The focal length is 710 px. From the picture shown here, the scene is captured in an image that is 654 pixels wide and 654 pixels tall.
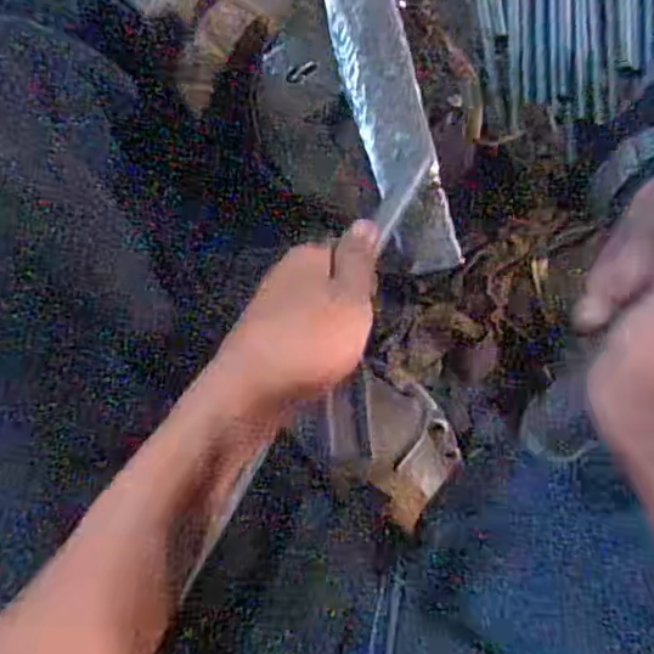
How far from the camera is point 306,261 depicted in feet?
1.201

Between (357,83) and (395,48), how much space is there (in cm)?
3.2

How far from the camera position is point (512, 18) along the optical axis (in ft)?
2.395

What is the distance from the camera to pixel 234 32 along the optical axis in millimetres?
577

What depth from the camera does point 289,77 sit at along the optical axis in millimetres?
581

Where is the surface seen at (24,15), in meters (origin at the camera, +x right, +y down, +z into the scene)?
(-0.224, -0.231, 0.507)

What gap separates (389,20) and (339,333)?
20.8 cm

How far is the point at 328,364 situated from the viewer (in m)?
0.341

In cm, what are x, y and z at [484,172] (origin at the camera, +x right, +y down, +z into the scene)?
(13.9, -13.7, 60.7)

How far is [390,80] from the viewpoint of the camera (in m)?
0.423

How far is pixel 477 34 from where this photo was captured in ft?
2.399

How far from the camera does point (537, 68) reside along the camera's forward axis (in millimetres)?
734

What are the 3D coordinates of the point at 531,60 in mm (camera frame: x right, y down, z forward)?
(223, -289, 733)

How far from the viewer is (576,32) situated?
729 millimetres
